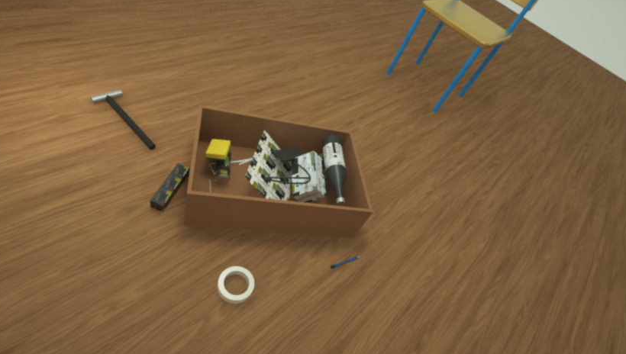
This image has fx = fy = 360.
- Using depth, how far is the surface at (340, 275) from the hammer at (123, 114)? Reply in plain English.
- roughly 3.2 ft
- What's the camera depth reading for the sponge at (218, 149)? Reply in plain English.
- The depth is 4.1 ft.
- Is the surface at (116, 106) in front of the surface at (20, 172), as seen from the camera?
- no
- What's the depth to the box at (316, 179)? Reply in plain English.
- 4.0 ft from the camera.
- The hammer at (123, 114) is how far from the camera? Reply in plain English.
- I'd estimate 4.3 ft.
